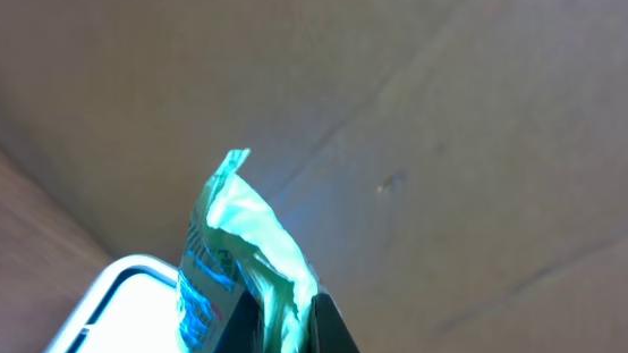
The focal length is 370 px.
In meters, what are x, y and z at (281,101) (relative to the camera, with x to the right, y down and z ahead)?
(-0.020, -0.046, 0.224)

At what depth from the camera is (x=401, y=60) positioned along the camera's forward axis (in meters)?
0.195

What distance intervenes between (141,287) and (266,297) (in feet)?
0.590

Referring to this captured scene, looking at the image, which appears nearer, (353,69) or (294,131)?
(353,69)

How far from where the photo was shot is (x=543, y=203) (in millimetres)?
198

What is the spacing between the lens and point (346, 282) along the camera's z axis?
10.04 inches

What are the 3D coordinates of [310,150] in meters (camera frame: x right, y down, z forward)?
(-0.003, -0.016, 0.230)

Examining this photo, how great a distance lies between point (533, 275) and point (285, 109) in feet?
0.567

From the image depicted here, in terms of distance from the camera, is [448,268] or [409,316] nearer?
[448,268]

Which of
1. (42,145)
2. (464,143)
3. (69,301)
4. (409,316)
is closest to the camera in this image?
(464,143)

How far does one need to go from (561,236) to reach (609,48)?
95 mm

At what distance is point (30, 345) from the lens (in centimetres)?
23.6

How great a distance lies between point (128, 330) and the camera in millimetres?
211

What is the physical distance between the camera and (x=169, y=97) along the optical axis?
250 mm

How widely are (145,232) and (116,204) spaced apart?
3.4 centimetres

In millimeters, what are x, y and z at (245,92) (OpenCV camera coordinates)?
(-43, -53, 230)

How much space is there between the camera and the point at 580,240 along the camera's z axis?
0.199m

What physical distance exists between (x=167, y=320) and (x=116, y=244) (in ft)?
0.421

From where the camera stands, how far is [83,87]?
0.893 ft

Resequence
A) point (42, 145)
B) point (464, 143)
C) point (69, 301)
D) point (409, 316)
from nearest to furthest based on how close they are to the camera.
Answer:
point (464, 143) < point (409, 316) < point (69, 301) < point (42, 145)

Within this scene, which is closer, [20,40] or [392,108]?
[392,108]

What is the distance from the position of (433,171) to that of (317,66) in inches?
3.49

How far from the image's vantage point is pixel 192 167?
0.264m
